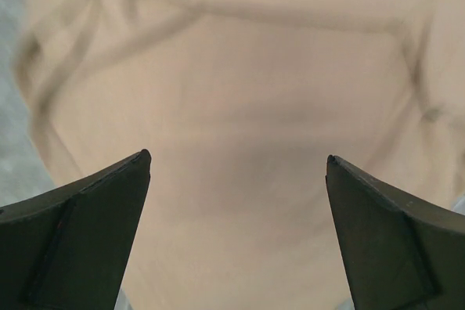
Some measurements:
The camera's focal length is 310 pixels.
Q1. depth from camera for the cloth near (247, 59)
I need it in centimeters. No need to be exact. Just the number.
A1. 30

